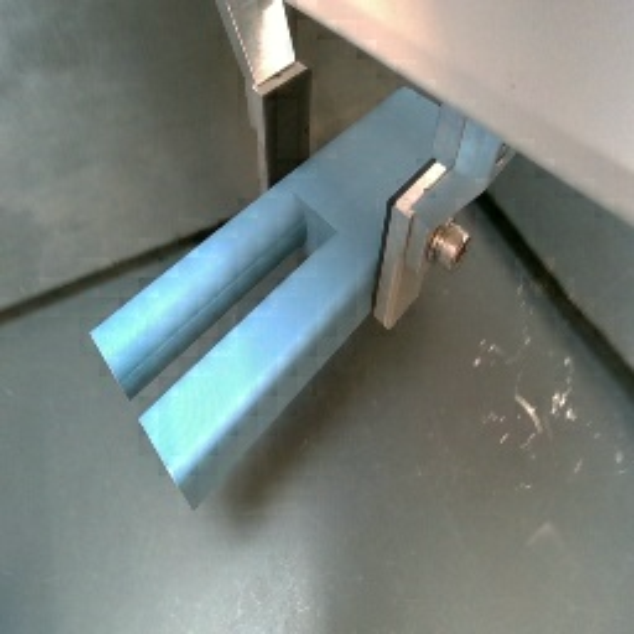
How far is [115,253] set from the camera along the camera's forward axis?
7.68 inches

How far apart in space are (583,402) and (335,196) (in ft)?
0.409

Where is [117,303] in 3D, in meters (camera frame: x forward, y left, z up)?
(0.195, 0.097, 0.006)

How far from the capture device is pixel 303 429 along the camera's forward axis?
0.533 feet

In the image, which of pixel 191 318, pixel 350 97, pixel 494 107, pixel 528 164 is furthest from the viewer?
pixel 350 97

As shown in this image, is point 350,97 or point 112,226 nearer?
point 112,226

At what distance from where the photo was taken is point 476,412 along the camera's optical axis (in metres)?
0.164

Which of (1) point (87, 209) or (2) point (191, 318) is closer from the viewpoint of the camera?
(2) point (191, 318)

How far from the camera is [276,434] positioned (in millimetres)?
162

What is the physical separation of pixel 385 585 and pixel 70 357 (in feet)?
0.515

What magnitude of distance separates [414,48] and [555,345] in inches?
5.96

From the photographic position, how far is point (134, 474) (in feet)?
0.510

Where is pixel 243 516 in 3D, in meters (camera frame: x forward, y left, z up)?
(0.147, 0.025, -0.056)

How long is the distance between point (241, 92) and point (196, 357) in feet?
0.347

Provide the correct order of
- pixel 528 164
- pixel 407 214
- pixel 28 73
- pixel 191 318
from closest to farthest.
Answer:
1. pixel 407 214
2. pixel 191 318
3. pixel 28 73
4. pixel 528 164

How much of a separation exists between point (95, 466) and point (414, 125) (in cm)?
17.6

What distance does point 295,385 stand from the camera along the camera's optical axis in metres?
0.127

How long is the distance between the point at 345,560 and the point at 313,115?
0.168 meters

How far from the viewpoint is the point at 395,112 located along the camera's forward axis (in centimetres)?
17.9

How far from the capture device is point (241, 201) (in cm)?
20.8

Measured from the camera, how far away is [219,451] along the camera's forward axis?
110 millimetres

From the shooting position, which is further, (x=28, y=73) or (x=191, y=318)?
(x=28, y=73)

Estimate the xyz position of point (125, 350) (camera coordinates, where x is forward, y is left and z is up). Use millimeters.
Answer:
(125, 60, -7)
